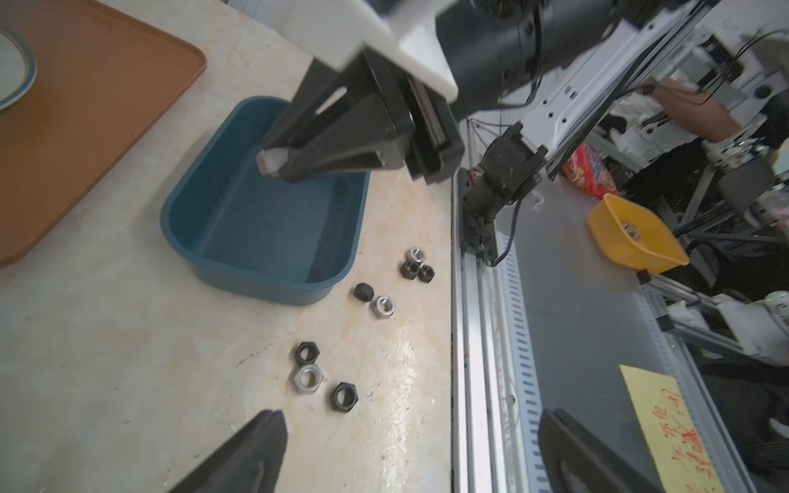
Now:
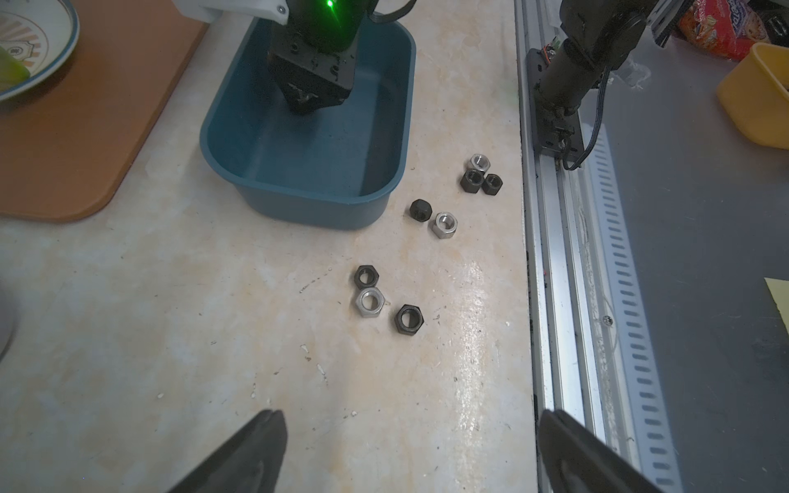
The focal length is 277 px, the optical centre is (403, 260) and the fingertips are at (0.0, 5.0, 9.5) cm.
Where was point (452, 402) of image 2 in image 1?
[377, 481]
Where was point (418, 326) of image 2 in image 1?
[352, 404]
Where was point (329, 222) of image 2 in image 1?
[276, 299]
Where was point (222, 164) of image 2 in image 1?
[177, 235]
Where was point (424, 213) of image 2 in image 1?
[367, 295]
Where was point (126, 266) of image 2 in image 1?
[30, 329]
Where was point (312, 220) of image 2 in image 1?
[260, 294]
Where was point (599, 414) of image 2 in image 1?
[503, 487]
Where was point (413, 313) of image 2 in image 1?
[348, 391]
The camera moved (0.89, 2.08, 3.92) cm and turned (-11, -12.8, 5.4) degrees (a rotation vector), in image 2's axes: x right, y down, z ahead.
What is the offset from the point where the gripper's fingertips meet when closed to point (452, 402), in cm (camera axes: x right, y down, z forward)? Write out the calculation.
Match in image 1: (377, 481)
Lens distortion: small
Corrected for the turn = (377, 481) rotated by (11, 12.8, -5.4) degrees = (455, 405)
Shift in x = 455 - 452 = 3 px, too small to triangulate
Depth by eye ≈ 23.4 cm
Right of the camera ≈ 4.1 cm
Down from the camera ≈ 11.1 cm
Offset = (right, down, depth) - fingertips = (4.1, 11.1, 23.4) - (0.0, 5.0, 9.5) = (4.1, 6.1, 13.9) cm
Between the fingers? no
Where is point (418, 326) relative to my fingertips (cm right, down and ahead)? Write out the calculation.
Match in image 1: (352, 404)
Lens distortion: small, but non-square pixels can throw off triangulation
Depth by eye ≈ 24.3 cm
Right of the camera ≈ 1.3 cm
Down from the camera ≈ 5.4 cm
Offset = (right, down, depth) - fingertips = (1.3, 5.4, 24.3) - (0.0, 5.0, 9.5) = (1.3, 0.4, 14.8) cm
Between the fingers? no
